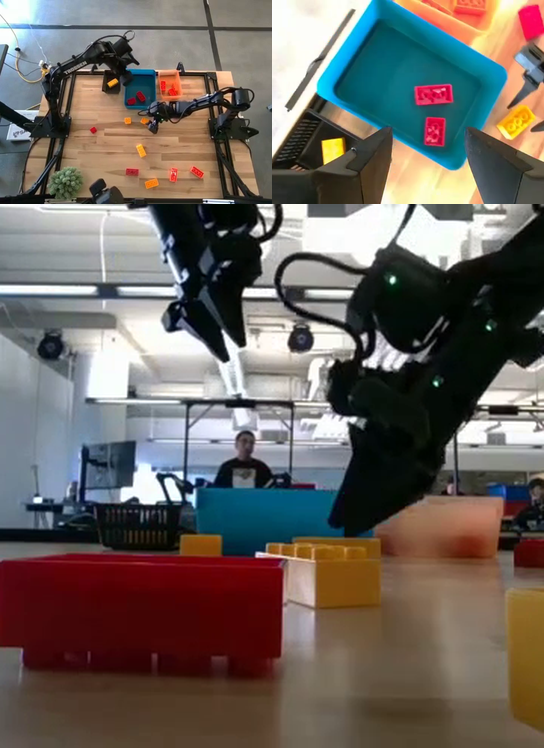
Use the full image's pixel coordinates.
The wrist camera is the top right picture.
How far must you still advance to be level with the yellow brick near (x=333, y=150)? 6.5 in from the fingertips.
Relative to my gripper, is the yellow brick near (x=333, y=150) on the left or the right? Looks like left.
